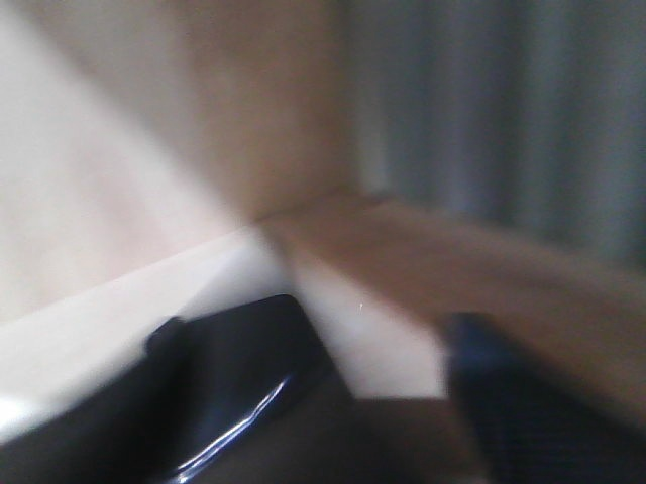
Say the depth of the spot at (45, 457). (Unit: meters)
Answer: 0.064 m
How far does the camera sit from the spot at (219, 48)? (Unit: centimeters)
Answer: 29.9 cm
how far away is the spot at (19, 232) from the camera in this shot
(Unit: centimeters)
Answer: 25.3 cm
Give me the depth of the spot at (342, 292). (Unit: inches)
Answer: 10.4 in
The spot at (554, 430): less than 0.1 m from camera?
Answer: yes
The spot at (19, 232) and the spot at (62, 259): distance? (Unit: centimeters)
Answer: 2.5 cm
